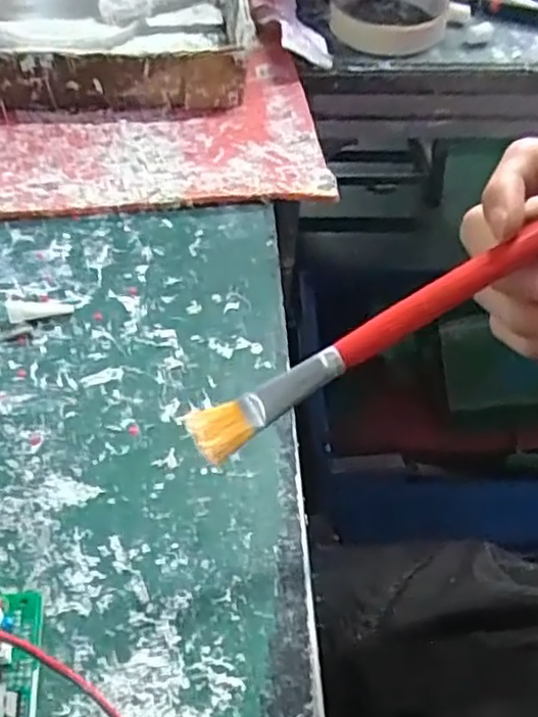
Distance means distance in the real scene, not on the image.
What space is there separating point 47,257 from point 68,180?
5.8 centimetres

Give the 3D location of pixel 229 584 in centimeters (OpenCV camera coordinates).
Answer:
(-1.6, 9.1, 27.8)

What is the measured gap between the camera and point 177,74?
0.448 meters

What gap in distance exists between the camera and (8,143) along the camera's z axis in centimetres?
42.9

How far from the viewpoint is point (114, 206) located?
40.9cm

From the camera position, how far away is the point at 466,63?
0.530 meters

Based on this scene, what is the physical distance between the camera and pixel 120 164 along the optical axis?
1.390 feet

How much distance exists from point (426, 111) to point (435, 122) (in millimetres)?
14

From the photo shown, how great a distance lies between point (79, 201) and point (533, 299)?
0.256 metres

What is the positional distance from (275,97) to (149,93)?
8.4 cm

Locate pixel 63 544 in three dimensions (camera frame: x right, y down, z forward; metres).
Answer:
(-0.084, 0.076, 0.281)

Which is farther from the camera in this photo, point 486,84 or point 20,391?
point 486,84

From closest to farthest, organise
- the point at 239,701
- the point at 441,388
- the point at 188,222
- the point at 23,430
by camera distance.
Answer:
the point at 239,701
the point at 23,430
the point at 188,222
the point at 441,388

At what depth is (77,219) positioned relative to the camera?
40.0 centimetres

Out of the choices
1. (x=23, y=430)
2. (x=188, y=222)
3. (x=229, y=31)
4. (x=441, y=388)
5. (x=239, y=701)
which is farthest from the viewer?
(x=441, y=388)

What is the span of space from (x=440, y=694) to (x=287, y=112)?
38.9 cm

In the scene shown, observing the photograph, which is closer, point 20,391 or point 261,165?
point 20,391

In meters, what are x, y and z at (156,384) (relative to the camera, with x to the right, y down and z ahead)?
(-0.054, 0.013, 0.337)

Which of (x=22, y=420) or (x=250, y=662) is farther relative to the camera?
(x=22, y=420)

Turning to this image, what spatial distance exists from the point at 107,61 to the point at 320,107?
0.172m

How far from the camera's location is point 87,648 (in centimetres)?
25.7

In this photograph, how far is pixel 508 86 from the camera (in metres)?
0.539

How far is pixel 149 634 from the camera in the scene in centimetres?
26.3
